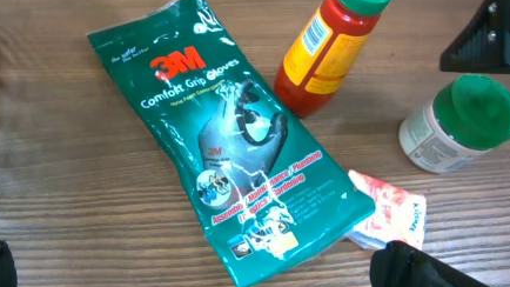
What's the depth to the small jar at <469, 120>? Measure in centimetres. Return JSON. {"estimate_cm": 31.7}
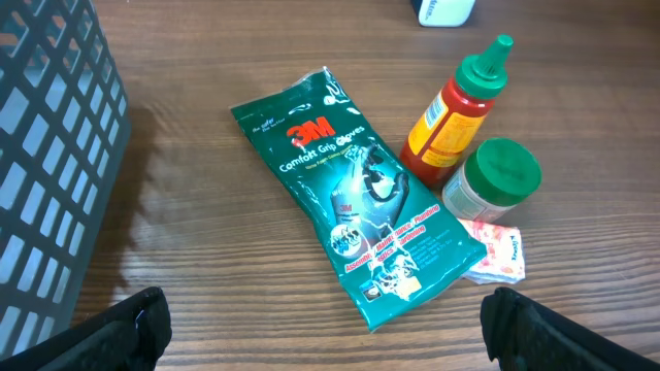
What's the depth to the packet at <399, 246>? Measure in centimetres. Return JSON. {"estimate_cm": 32.1}
